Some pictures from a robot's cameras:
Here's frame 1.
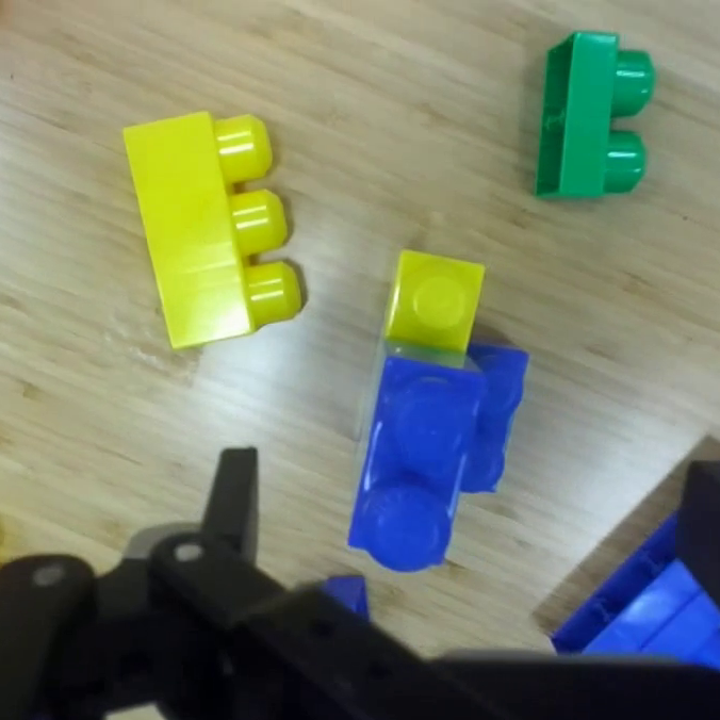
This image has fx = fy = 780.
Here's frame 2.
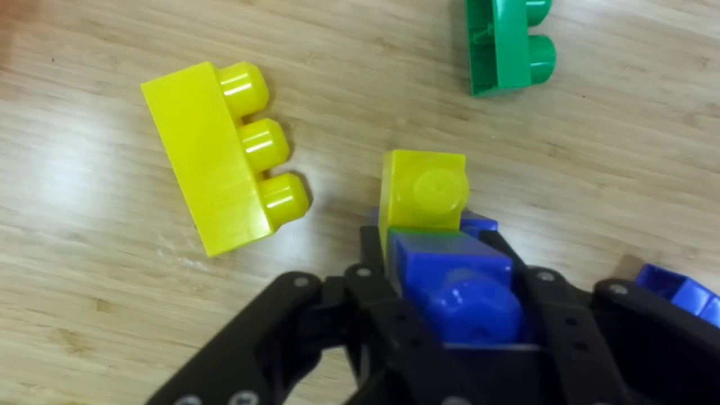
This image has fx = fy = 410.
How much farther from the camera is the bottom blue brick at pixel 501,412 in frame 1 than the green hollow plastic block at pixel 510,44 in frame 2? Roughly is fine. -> 113 mm
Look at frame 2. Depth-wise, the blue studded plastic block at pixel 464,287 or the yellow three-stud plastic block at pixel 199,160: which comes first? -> The blue studded plastic block
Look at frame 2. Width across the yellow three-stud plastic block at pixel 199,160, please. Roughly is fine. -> About 60 mm
